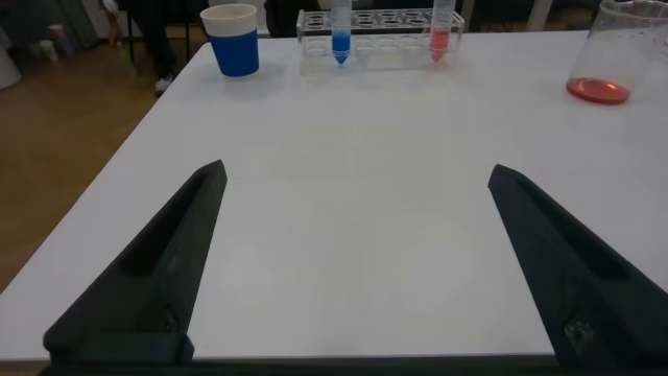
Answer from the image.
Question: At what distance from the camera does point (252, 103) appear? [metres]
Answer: About 0.453 m

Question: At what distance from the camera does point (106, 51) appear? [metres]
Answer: About 2.617 m

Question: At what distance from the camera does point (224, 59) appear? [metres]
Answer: About 0.484 m

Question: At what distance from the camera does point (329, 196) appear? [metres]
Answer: About 0.319 m

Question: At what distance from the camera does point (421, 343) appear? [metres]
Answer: About 0.217 m

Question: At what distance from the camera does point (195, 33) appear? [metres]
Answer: About 2.867 m

